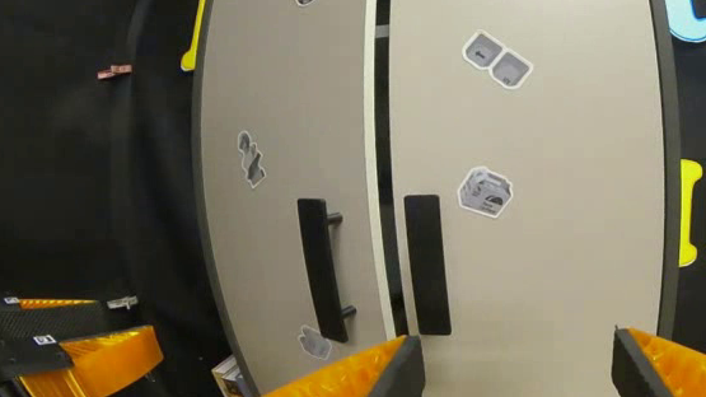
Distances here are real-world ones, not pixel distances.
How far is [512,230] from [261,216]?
24.6 cm

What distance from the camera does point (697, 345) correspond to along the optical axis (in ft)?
2.614

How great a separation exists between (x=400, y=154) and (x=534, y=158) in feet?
0.395

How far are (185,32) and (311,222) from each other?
1.080 meters

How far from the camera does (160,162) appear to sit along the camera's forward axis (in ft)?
3.723

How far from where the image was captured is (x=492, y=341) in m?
0.357

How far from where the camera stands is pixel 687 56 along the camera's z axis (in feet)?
2.315

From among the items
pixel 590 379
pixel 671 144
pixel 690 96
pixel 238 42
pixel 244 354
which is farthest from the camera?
pixel 690 96

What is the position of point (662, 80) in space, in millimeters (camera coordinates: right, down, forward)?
(267, -119, 268)

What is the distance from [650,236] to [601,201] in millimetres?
62

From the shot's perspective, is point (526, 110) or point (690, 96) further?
point (690, 96)

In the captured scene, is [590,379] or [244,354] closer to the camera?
[590,379]

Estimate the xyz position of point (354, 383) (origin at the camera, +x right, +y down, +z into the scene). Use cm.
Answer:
(-0.5, 6.8, 12.2)

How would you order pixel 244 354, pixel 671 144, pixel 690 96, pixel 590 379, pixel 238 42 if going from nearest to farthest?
1. pixel 671 144
2. pixel 590 379
3. pixel 238 42
4. pixel 244 354
5. pixel 690 96

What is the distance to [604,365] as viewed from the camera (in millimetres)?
319

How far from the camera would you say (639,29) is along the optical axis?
10.56 inches

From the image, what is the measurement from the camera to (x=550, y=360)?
339 mm

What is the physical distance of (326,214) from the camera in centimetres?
35.6

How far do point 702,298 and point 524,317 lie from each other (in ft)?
2.971

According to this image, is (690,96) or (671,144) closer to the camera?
(671,144)

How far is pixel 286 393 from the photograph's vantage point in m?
0.114

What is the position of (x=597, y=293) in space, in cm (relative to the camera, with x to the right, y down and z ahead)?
(21.4, 10.6, 31.4)

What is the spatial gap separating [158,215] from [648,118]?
1233mm
